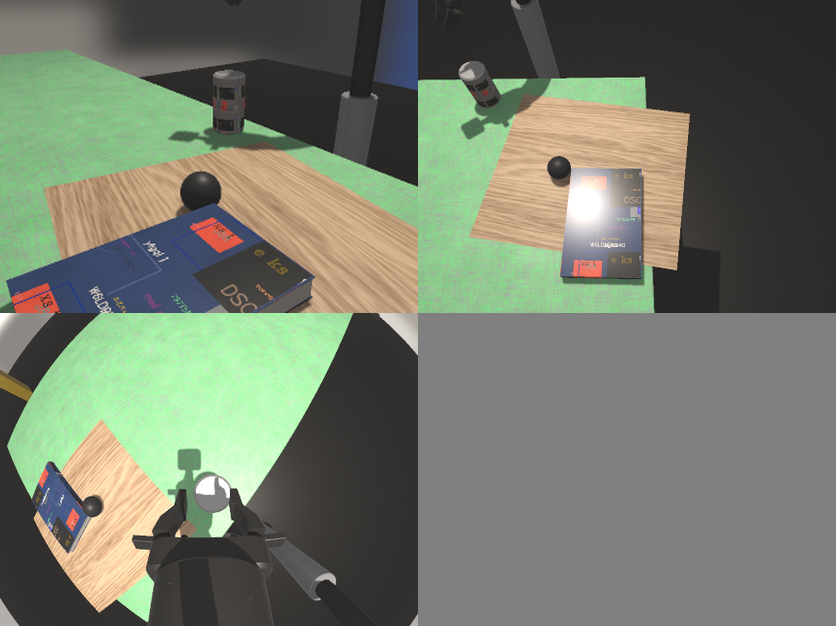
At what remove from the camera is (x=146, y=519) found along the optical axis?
1.417 feet

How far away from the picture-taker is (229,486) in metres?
0.31

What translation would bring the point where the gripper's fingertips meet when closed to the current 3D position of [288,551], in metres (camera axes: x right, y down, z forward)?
(0.302, 0.284, 0.430)

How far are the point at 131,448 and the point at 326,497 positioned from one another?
4.710 ft

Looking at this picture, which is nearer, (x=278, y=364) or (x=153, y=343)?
(x=278, y=364)

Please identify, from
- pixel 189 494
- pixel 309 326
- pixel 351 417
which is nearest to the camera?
pixel 189 494

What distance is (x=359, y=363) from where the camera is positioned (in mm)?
1384

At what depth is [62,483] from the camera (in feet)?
1.42

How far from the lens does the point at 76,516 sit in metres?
0.42

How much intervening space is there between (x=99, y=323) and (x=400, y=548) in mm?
3131

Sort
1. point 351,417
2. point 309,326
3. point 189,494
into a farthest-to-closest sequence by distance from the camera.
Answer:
point 351,417 → point 309,326 → point 189,494

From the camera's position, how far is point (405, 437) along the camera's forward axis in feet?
4.14

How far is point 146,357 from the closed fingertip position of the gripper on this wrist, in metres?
0.52

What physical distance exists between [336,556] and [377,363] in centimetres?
237.9

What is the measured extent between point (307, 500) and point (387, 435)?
4.205 feet

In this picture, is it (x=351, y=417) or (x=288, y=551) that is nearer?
(x=288, y=551)

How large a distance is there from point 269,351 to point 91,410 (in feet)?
1.90

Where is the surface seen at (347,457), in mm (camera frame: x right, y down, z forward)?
(1208, -102, 1294)

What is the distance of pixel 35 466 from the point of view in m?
0.47

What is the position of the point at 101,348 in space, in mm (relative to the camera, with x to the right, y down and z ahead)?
(-403, -451, 507)

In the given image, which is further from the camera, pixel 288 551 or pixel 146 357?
pixel 288 551

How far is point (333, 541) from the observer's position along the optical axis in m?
1.23

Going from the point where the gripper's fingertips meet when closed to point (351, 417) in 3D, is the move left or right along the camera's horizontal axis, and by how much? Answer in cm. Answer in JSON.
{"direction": "right", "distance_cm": 133.3}

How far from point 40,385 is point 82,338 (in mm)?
279

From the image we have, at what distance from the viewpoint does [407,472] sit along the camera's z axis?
1.22 meters

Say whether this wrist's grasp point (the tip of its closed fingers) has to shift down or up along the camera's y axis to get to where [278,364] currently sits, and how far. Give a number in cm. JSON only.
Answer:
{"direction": "up", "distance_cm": 33.6}

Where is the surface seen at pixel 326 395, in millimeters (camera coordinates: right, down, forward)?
(1070, -681, 1363)
